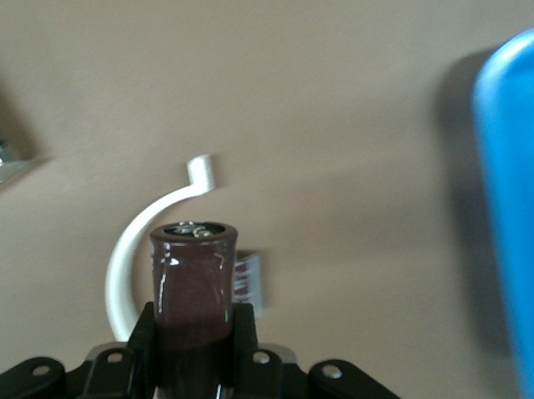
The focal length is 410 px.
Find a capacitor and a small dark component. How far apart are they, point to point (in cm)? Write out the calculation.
Capacitor: at (191, 319), depth: about 13.0 cm
Small dark component: at (247, 280), depth: about 28.4 cm
Gap in the image plane: about 3.5 cm
Depth gap = 28.4 - 13.0 = 15.4 cm
Straight-line distance = sqrt(gap in the image plane^2 + depth gap^2) = sqrt(3.5^2 + 15.4^2) = 15.8 cm
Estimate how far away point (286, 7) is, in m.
0.283
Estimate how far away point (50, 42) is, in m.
0.301
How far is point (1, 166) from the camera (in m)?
0.280
